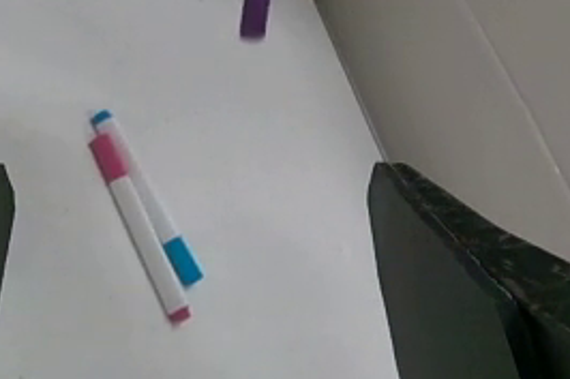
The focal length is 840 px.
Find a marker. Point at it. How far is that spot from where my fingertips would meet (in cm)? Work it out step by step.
Where the fingertips would meet: at (187, 178), depth ≈ 14.9 cm
Marker: at (108, 155), depth ≈ 51.2 cm
Forward = object depth - fingertip depth = 51.2 - 14.9 = 36.3 cm
Right of the fingertips ≈ -6.3 cm
Down from the fingertips ≈ 2.5 cm
Straight-line distance = √(forward² + right² + down²) = √(36.3² + (-6.3)² + 2.5²) = 36.9 cm
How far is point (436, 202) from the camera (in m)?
0.12
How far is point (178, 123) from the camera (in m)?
0.60
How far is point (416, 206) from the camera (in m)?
0.12
